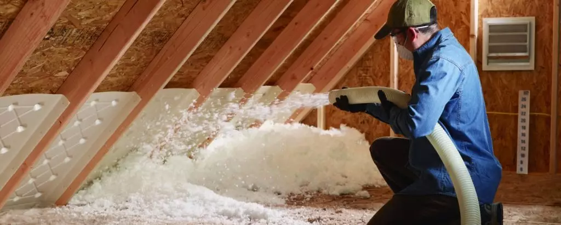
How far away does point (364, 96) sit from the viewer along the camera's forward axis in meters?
2.15

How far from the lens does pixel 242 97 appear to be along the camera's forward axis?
13.8 ft

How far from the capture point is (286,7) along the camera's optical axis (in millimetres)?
3400

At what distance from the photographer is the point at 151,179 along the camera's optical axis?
3930 millimetres

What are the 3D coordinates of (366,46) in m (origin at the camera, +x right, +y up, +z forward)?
(0.75, 0.58, 5.47)

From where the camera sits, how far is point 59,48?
8.11 feet

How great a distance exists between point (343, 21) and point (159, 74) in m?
1.83

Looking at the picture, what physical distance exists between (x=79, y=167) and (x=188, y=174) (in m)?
0.95

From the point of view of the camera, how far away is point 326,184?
14.5ft

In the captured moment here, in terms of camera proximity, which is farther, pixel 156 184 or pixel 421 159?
pixel 156 184

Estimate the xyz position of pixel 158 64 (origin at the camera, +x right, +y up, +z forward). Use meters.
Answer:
(-0.60, 0.24, 3.07)

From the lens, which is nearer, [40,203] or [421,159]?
[421,159]

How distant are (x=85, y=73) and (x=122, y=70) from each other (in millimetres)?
378

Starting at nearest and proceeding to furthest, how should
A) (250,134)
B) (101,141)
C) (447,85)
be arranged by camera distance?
1. (447,85)
2. (101,141)
3. (250,134)

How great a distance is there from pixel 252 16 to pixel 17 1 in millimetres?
1525

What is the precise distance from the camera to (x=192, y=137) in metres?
4.21

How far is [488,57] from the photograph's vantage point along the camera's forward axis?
16.8 ft

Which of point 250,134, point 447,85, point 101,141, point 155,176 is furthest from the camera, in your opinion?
point 250,134

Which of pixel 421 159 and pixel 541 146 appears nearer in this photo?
pixel 421 159

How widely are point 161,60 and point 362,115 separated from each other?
3017mm

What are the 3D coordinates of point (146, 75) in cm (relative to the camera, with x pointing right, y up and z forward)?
(-67, 18, 314)

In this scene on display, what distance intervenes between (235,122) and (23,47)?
8.67 feet

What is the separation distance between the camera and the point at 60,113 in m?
2.79
